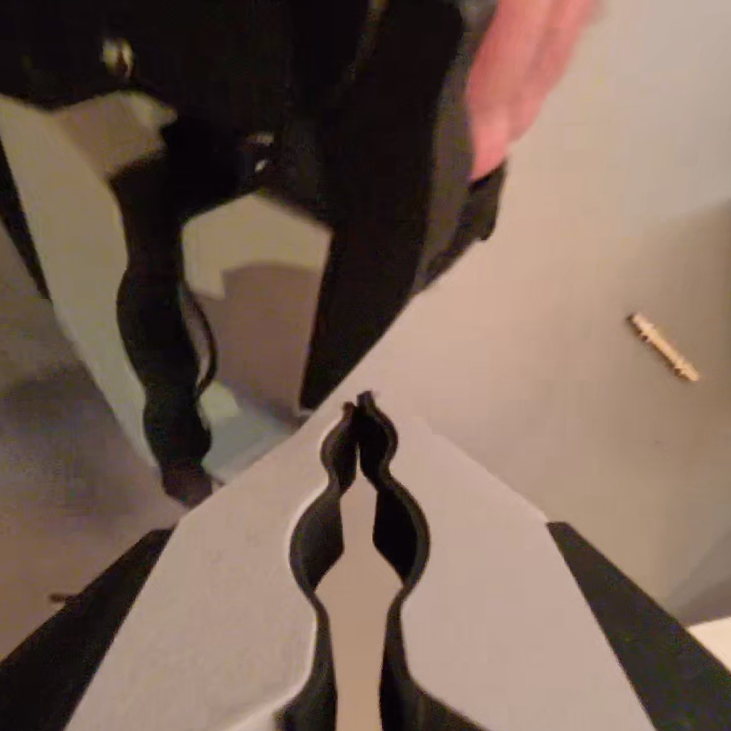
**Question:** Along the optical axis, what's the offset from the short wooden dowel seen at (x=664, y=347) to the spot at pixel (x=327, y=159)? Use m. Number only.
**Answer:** -0.180

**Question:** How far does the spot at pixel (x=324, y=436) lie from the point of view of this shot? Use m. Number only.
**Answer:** 0.114

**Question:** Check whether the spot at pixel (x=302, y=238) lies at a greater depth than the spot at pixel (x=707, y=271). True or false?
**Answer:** False

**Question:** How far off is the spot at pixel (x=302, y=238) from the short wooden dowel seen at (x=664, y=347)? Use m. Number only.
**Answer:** 0.216

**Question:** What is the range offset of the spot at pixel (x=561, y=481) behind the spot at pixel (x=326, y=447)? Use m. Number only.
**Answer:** 0.137

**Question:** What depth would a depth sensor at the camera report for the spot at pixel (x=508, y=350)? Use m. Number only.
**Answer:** 0.248

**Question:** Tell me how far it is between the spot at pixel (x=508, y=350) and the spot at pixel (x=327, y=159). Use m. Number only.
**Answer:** 0.171

